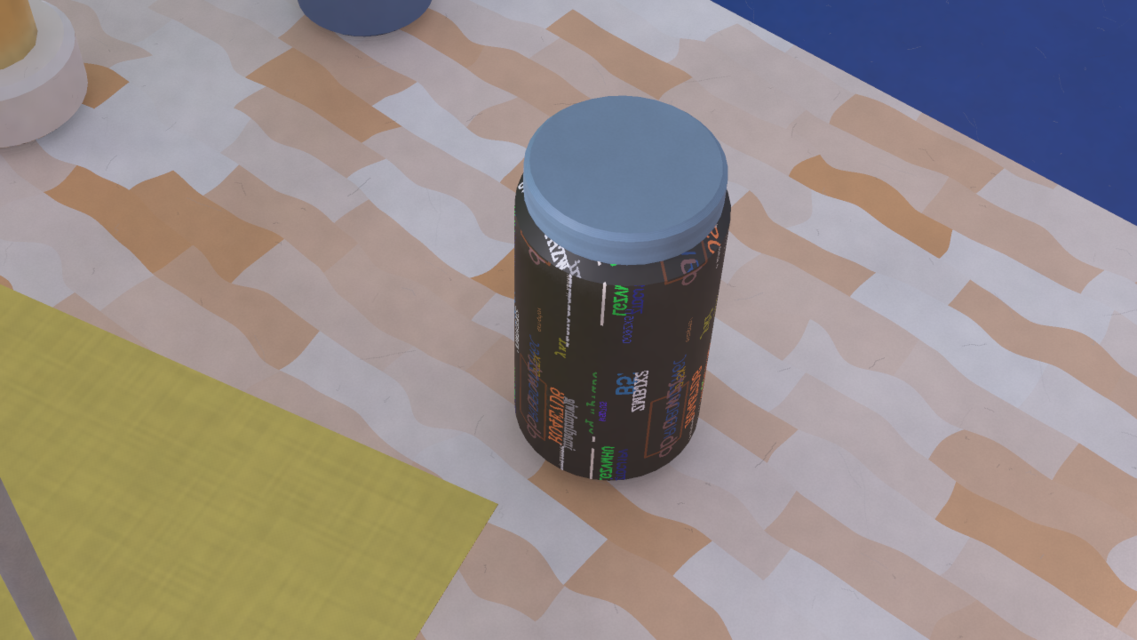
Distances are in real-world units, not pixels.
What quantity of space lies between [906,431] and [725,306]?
0.307 ft

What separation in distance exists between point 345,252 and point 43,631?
26.8 centimetres

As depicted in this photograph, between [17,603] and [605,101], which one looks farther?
[605,101]

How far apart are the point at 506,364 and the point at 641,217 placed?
156 mm

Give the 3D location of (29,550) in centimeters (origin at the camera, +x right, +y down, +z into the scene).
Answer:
(-14.1, 6.0, 40.0)

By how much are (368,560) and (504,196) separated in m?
0.193

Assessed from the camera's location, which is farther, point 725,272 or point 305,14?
point 305,14

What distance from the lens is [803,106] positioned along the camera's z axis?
0.729 meters

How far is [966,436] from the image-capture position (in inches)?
24.00

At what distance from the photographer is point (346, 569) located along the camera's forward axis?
1.848 ft

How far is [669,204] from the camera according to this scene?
49.1 cm

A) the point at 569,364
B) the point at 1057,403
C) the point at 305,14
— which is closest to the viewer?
the point at 569,364

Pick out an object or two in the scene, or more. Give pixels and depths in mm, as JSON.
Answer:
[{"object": "jar", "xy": [616, 284], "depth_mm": 495}]

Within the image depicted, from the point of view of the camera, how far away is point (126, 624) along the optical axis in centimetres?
54.7

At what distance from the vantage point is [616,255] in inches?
19.23

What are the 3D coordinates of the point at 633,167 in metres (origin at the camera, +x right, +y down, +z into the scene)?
(0.021, -0.050, 0.501)

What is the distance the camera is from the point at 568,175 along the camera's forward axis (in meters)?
0.498

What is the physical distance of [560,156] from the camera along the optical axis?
50.3 centimetres
